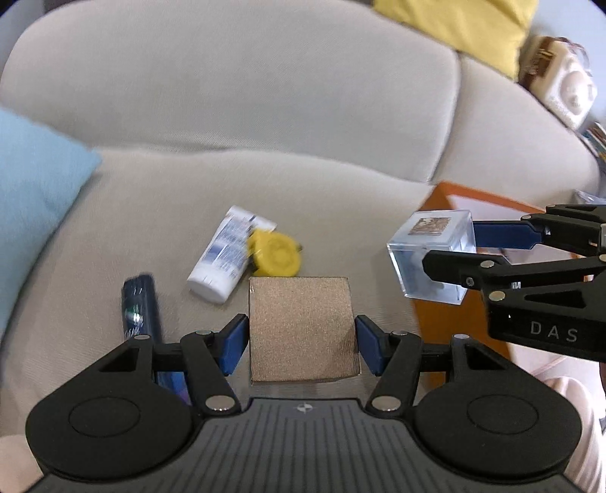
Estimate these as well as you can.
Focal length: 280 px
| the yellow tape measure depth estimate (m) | 0.274 |
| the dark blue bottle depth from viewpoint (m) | 0.204 |
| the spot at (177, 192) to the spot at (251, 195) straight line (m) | 0.096 |
